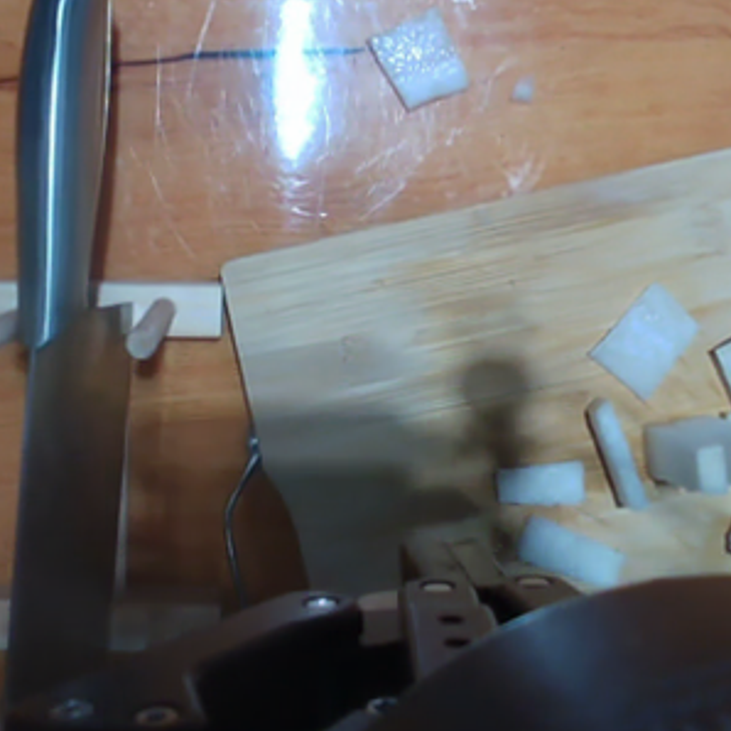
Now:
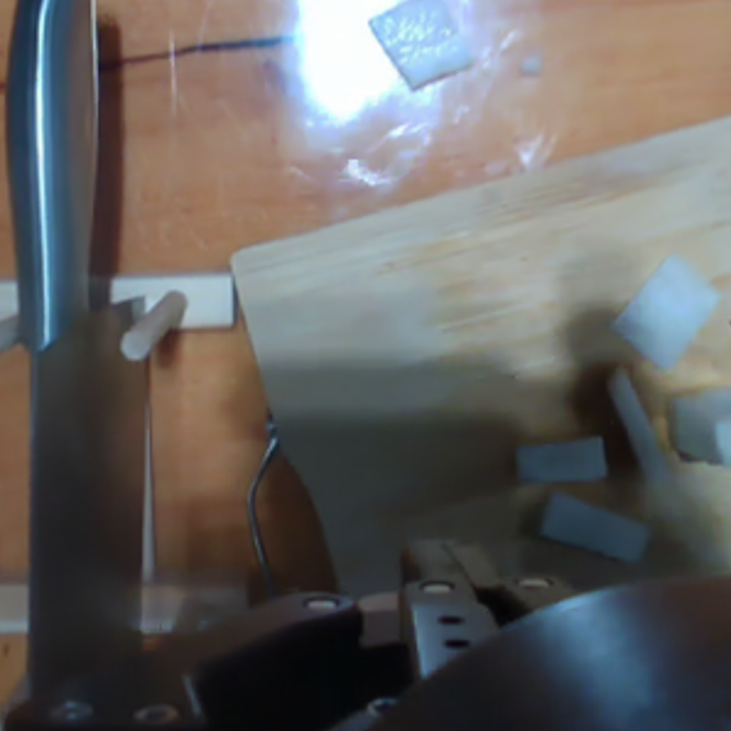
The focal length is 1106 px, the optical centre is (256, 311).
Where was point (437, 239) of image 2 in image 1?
[428, 258]
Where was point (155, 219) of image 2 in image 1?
[144, 226]
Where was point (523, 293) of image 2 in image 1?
[509, 315]
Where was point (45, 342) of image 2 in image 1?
[43, 339]
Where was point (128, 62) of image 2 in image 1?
[125, 65]
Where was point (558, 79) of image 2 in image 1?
[549, 108]
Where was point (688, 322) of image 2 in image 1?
[667, 351]
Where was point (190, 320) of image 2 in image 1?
[176, 328]
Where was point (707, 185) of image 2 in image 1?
[691, 217]
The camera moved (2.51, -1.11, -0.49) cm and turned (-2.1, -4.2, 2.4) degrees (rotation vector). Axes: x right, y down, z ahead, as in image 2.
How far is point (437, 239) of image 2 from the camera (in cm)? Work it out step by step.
In image 1: (428, 258)
Lens distortion: small
Without the rotation = (428, 258) rotated by (2.1, 4.2, -2.4) degrees = (509, 207)
Shift in x = 509 - 437 = 72 px
Pixels from centre = 509 - 256 = 253 px
Depth = (focal length * move right - pixels from centre * move ahead) / shift = (1106 * 2.51 - 253 * (-0.49)) / 72 = (2776.06 - (-123.97)) / 72 = 2900.03 / 72 = 40.3 cm
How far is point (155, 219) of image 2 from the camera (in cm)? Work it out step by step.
In image 1: (144, 226)
Lens distortion: small
Without the rotation = (144, 226) rotated by (2.1, 4.2, -2.4) degrees = (221, 189)
Shift in x = 221 - 155 = 66 px
Pixels from centre = 221 - 256 = -35 px
Depth = (focal length * move right - pixels from centre * move ahead) / shift = (1106 * 2.51 - (-35) * (-0.49)) / 66 = (2776.06 - 17.15) / 66 = 2758.91 / 66 = 41.8 cm
